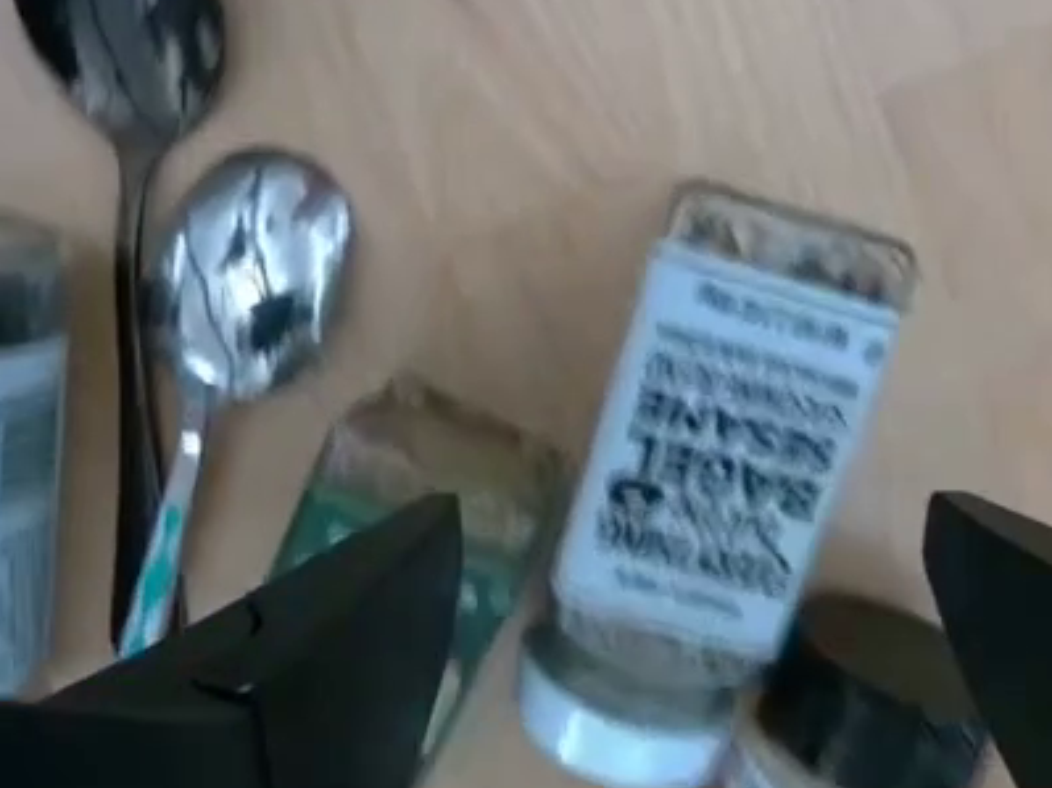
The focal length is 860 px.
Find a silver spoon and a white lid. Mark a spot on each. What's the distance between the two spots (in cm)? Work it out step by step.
Silver spoon: at (243, 278), depth: about 17.0 cm
White lid: at (647, 760), depth: about 15.6 cm
Offset across the image: about 12.0 cm
Depth offset = 17.0 - 15.6 = 1.4 cm
Total distance = sqrt(offset across the image^2 + depth offset^2) = sqrt(12.0^2 + 1.4^2) = 12.1 cm
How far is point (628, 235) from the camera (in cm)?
17.8
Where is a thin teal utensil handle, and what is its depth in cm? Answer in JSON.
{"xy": [162, 567], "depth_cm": 18.0}
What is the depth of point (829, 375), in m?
0.141
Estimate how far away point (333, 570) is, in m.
0.080
